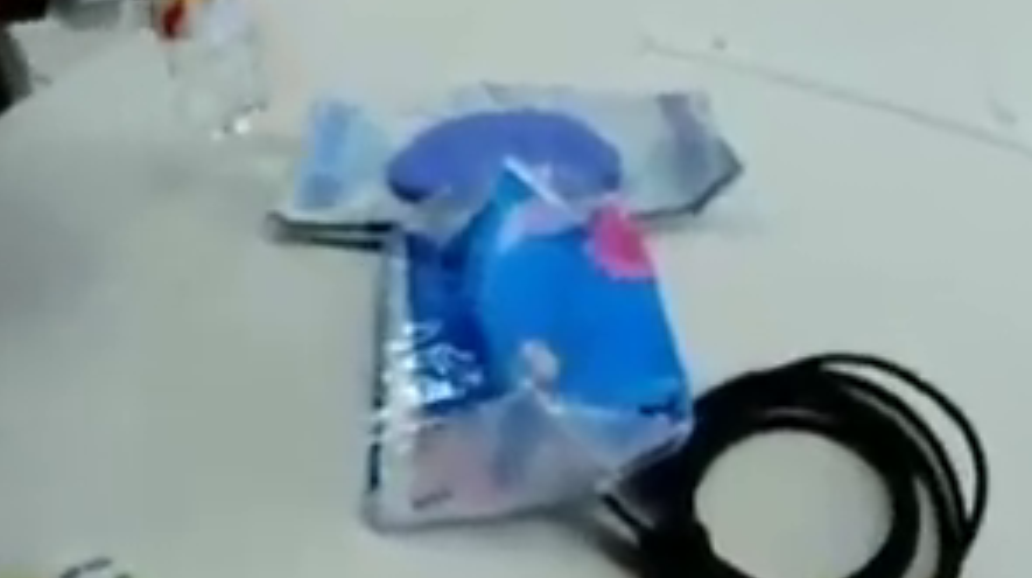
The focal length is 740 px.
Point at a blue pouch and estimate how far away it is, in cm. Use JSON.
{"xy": [484, 418], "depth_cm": 19.8}
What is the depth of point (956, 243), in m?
0.272
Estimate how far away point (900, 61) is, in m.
0.407
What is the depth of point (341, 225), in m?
0.338
